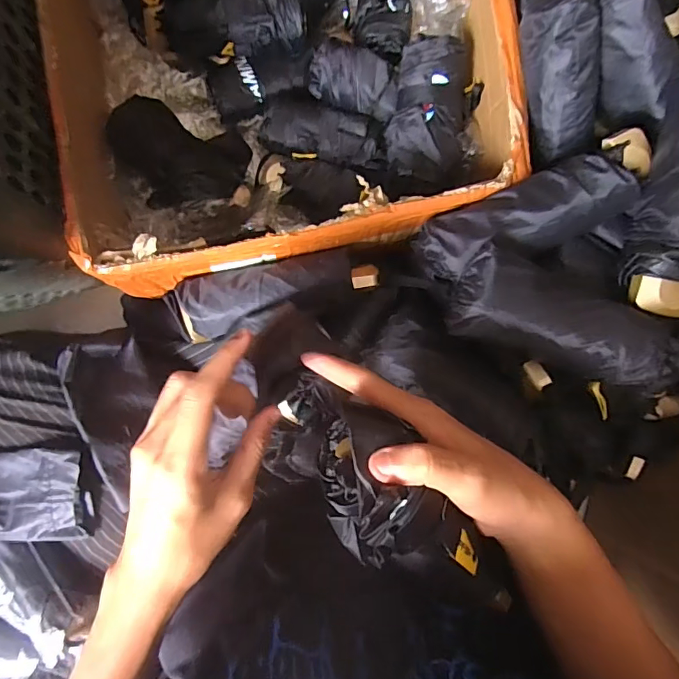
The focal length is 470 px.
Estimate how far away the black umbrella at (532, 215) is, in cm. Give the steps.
Endpoints: (418, 266), (651, 158)
Actual span ≈ 19.6 cm
Apparent span = √((651 - 418)² + (266 - 158)²) = 257 px
Distance from the camera = focal length × actual span / apparent span = 470 × 19.6 / 257 = 35.8 cm
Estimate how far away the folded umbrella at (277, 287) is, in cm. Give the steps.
Endpoints: (181, 320), (372, 266)
Actual span ≈ 17.2 cm
Apparent span = √((372 - 181)² + (320 - 266)²) = 198 px
Distance from the camera = focal length × actual span / apparent span = 470 × 17.2 / 198 = 40.8 cm
